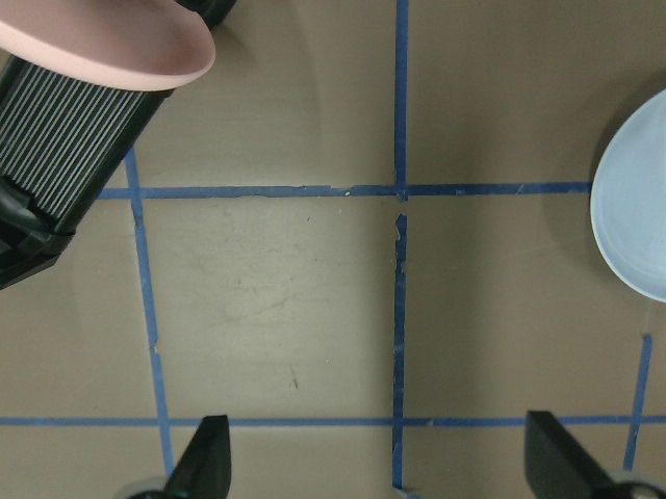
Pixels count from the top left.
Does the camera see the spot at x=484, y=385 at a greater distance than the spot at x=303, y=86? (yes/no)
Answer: yes
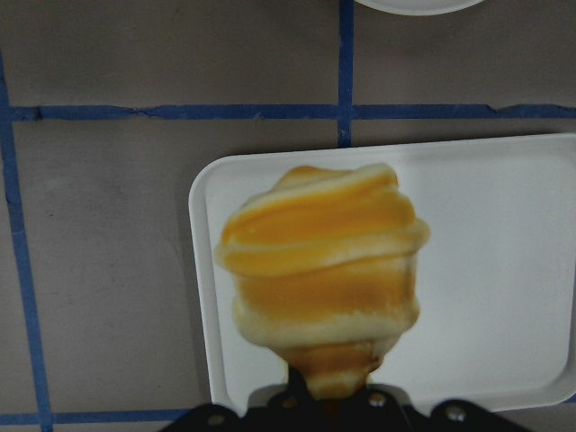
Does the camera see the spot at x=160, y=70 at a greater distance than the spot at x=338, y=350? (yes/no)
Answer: yes
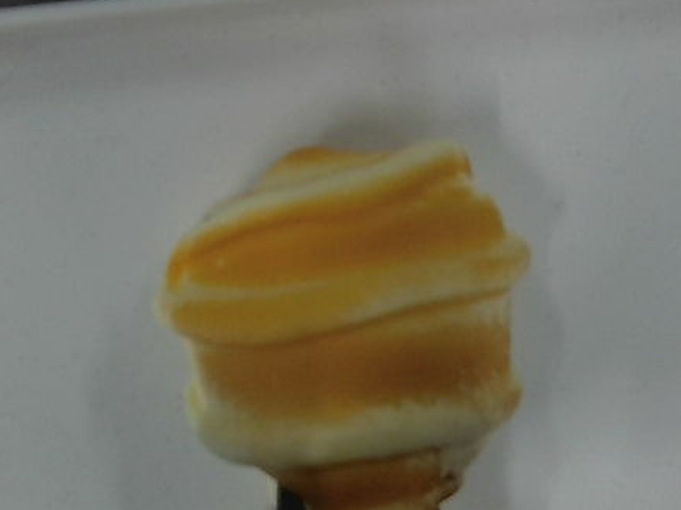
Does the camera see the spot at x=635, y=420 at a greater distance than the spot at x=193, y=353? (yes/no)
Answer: yes
